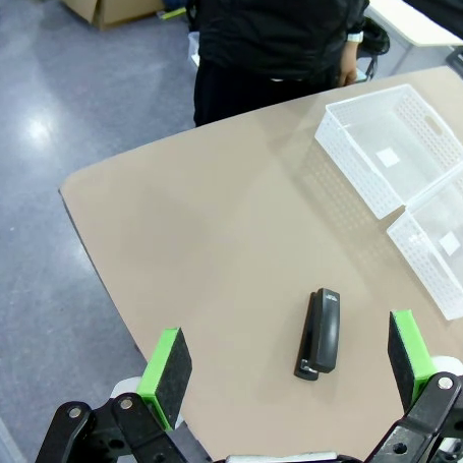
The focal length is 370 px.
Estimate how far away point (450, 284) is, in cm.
51.8
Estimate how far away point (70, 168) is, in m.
1.444
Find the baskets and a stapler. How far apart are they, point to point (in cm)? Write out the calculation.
Baskets: at (352, 173), depth ≈ 61.4 cm
Stapler: at (321, 333), depth ≈ 43.4 cm
Offset in the image plane ≈ 23.8 cm
Depth offset = 61.4 − 43.4 = 18.0 cm
Straight-line distance = √(offset in the image plane² + depth offset²) = √(23.8² + 18.0²) = 29.8 cm
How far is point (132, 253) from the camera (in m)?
0.459
